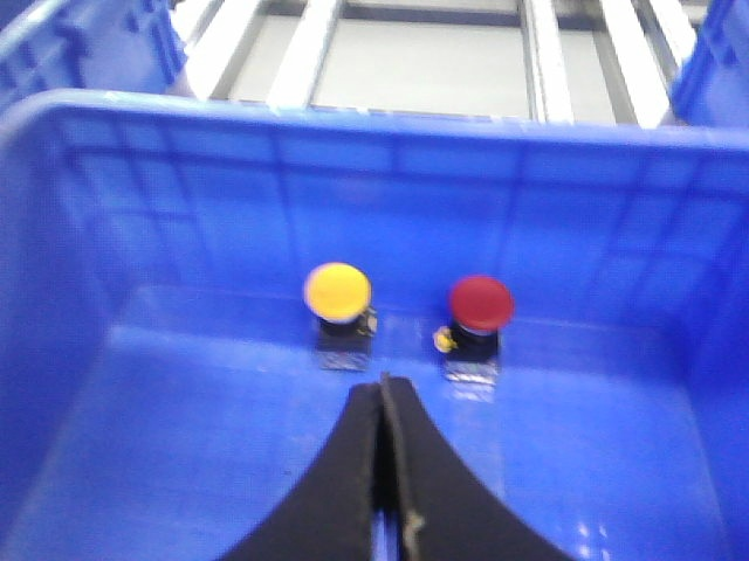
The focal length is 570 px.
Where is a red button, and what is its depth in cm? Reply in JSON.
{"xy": [482, 303], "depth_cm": 32.8}
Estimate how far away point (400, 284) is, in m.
0.393
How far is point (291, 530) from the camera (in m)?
0.068
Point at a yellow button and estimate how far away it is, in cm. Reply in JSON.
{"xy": [336, 289], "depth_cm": 33.1}
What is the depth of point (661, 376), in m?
0.373
